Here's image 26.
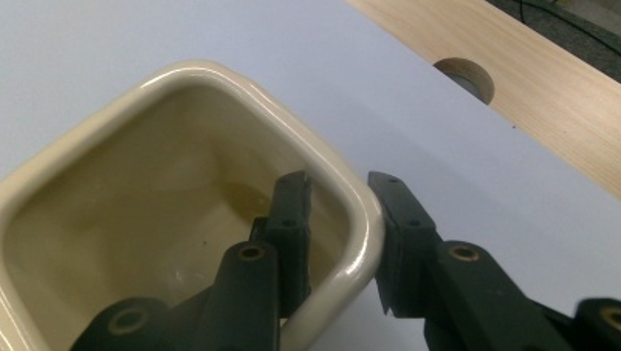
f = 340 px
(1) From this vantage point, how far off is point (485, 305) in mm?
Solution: 54
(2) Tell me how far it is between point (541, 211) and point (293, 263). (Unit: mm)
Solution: 175
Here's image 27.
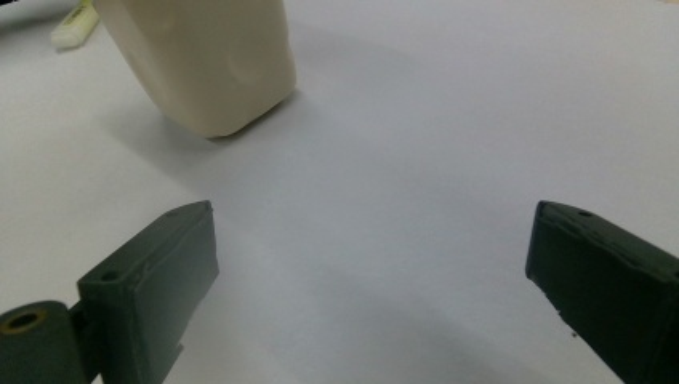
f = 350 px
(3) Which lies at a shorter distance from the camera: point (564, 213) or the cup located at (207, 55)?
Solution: point (564, 213)
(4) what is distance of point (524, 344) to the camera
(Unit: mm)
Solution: 126
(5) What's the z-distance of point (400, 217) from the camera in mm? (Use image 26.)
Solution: 77
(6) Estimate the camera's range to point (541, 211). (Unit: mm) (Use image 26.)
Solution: 187
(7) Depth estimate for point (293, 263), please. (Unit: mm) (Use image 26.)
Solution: 73
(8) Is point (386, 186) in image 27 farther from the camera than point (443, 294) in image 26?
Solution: yes
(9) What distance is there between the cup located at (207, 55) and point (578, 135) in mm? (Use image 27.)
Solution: 201
